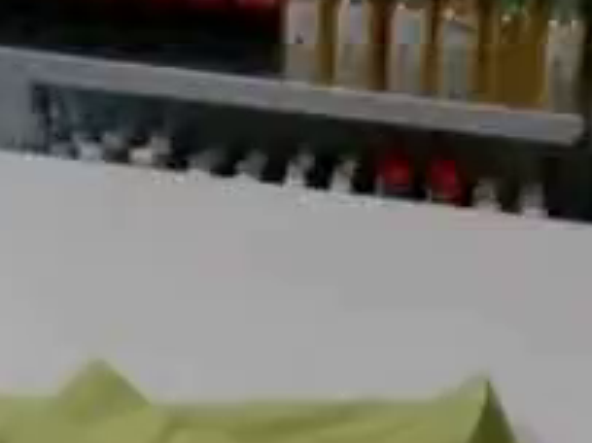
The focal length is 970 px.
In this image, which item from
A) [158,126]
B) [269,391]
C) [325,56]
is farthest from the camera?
[158,126]

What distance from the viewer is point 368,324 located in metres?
0.49

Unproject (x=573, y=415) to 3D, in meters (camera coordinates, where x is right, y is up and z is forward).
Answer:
(0.123, -0.085, 0.411)

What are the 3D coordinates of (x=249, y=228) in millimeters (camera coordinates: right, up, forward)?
(-27, -6, 616)

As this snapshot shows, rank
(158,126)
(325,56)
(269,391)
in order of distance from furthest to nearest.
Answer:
(158,126)
(325,56)
(269,391)

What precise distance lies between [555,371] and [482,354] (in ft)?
0.12

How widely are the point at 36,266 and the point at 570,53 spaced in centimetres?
99.0

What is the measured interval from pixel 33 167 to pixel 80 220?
11.0cm

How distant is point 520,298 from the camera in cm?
53.4

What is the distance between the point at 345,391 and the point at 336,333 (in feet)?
0.20

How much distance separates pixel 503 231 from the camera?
639 millimetres

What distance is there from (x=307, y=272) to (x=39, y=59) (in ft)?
3.23

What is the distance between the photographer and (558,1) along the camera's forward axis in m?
1.34

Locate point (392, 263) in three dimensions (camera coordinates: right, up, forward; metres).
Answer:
(0.058, -0.025, 0.572)

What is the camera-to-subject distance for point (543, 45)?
4.425ft

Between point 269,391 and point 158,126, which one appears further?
point 158,126

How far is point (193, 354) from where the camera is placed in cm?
45.2

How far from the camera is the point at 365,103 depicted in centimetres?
137.8

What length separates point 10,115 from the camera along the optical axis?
1811 millimetres

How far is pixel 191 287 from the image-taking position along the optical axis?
1.717ft

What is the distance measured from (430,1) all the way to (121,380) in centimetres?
107.8

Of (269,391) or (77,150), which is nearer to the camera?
(269,391)
